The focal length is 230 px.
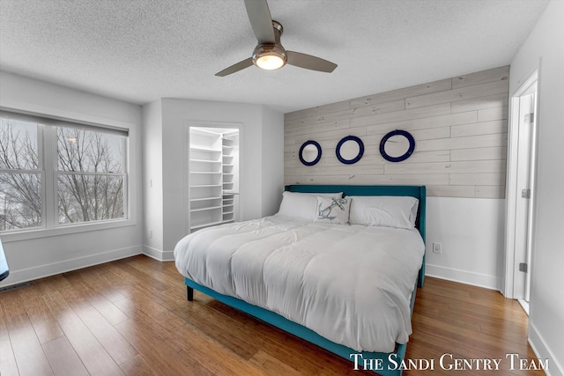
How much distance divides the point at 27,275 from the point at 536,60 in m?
5.49

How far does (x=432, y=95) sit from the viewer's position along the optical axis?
2.87m

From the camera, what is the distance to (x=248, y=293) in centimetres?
172

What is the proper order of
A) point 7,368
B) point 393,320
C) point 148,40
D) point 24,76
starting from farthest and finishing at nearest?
point 24,76 → point 148,40 → point 7,368 → point 393,320

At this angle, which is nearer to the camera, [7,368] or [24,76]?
[7,368]

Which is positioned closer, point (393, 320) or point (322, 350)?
point (393, 320)

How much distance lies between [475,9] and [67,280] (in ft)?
15.7

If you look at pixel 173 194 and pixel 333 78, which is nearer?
pixel 333 78

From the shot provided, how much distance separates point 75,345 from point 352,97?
396 cm

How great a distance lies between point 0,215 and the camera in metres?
2.69

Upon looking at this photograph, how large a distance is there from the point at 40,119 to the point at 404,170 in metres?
4.65

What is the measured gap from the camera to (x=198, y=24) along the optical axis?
1818mm

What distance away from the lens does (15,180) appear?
2.78m

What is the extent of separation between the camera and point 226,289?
1864 mm

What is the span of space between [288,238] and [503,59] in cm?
279

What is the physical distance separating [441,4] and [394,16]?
29 centimetres

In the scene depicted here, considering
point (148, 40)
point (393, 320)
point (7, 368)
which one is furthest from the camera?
point (148, 40)

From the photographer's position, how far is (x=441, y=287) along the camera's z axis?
2600mm

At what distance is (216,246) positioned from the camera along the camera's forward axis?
1.99 meters

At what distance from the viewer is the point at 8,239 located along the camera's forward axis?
2652 mm

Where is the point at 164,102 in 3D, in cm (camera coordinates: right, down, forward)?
(-176, -128, 348)

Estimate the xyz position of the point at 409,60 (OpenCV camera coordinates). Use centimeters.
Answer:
(130, -130, 237)

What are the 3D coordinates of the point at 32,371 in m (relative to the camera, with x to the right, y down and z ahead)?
(-1.59, 1.17, 1.48)
